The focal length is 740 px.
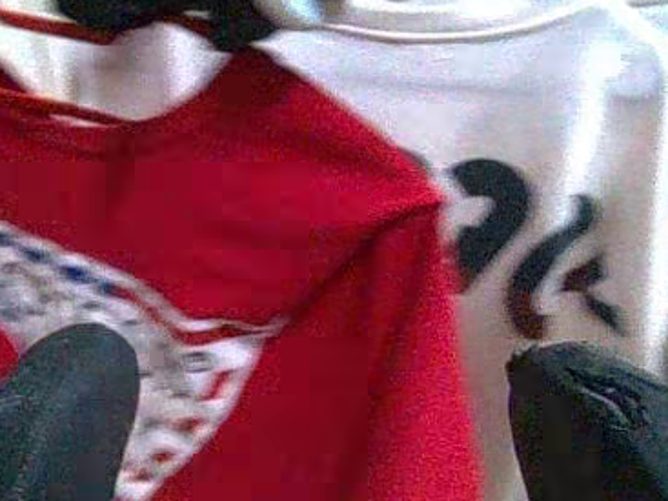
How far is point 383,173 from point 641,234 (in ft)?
0.78

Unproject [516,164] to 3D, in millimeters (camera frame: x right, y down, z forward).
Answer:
(109, -51, 468)

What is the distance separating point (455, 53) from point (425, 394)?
21.1cm

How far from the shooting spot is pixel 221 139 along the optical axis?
1.044ft

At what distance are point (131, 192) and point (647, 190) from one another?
11.68 inches

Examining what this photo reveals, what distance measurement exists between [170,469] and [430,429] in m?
0.18

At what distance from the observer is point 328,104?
0.29m

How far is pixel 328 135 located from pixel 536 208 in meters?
0.22

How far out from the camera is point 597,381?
8.6cm

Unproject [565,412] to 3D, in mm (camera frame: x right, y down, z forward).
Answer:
(27, 19, 87)

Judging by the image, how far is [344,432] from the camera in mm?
355

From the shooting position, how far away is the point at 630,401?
0.08m

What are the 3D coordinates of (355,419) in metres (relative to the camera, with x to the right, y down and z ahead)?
(0.010, 0.080, 0.348)

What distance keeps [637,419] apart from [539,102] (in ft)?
1.29

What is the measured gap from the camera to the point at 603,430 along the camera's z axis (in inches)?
3.10

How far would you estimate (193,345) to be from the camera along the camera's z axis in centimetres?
36.5

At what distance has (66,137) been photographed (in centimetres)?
34.8

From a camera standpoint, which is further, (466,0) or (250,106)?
(466,0)

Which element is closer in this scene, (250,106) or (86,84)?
(250,106)

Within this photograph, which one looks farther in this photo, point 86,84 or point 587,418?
point 86,84

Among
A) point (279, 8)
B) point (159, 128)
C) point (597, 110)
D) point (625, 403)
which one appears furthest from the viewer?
point (597, 110)

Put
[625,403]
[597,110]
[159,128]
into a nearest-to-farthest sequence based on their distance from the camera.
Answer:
[625,403], [159,128], [597,110]

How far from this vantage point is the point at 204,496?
0.43 meters
